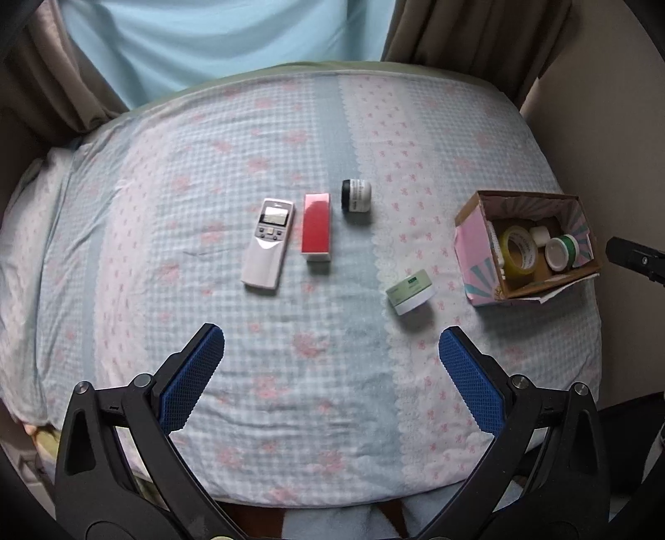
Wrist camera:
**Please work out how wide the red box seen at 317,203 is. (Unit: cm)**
4.5 cm

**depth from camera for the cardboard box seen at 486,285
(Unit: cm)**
34.3 cm

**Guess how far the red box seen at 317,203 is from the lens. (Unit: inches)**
16.7 in

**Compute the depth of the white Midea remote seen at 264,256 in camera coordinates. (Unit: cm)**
41.9 cm

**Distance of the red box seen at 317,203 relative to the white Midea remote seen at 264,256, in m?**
0.126 m

